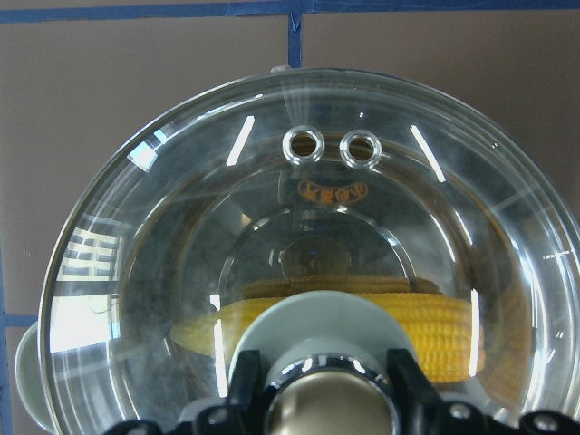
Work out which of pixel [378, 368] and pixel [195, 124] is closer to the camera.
pixel [378, 368]
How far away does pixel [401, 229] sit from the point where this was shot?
about 23.9 cm
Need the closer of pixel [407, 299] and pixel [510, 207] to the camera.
pixel [510, 207]
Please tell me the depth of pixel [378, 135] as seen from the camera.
about 20.3 cm
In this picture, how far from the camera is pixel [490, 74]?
about 30.2 cm
